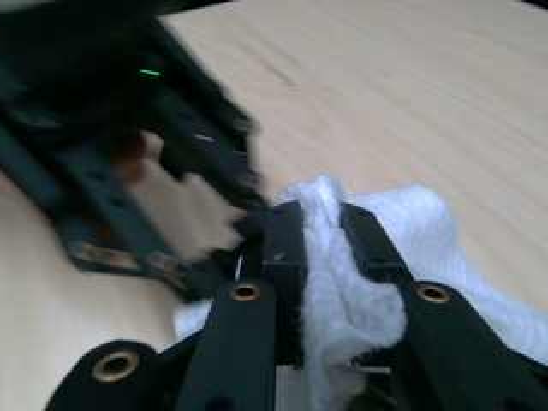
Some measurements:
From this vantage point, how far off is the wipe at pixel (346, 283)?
Approx. 7.8 centimeters.
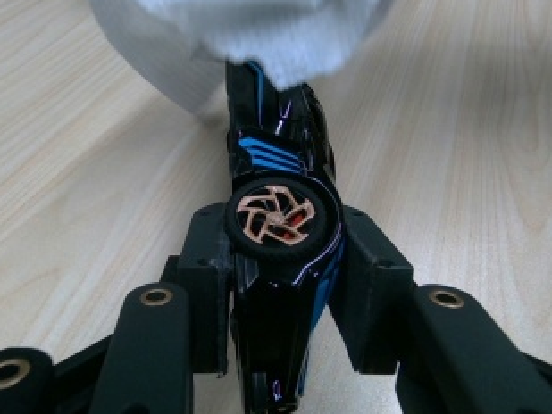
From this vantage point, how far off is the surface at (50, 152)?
Approx. 17.9 centimeters.
